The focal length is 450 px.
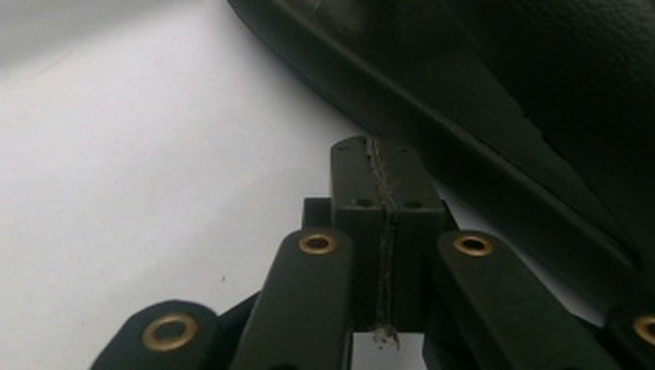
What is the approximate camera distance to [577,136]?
8.6 centimetres

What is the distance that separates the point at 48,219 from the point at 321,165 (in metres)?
0.07

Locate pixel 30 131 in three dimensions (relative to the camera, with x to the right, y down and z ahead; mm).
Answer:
(-87, -15, 133)

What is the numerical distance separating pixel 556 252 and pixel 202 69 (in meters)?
0.11

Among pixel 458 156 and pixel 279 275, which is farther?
pixel 458 156

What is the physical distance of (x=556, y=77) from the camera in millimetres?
83

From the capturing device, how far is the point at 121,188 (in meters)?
0.12

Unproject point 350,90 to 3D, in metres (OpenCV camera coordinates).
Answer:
(0.006, -0.025, 0.119)

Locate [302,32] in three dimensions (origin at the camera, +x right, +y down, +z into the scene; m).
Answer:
(-0.007, -0.044, 0.131)

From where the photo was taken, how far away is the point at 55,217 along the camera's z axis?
12.0cm

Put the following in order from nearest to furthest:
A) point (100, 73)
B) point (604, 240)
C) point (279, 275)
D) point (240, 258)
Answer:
point (279, 275)
point (604, 240)
point (240, 258)
point (100, 73)

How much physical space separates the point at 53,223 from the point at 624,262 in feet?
0.44

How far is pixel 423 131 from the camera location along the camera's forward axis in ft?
0.35

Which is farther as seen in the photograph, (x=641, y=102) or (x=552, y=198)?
(x=552, y=198)

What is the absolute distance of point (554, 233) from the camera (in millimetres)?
94

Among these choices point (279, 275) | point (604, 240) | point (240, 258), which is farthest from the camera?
point (240, 258)

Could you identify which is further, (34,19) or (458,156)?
(34,19)

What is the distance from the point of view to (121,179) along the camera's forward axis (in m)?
0.13

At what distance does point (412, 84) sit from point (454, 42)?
2.9 cm

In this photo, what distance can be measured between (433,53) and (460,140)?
0.115 feet

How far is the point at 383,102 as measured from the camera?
111 mm

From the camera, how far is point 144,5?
0.16 metres

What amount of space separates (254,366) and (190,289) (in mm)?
66
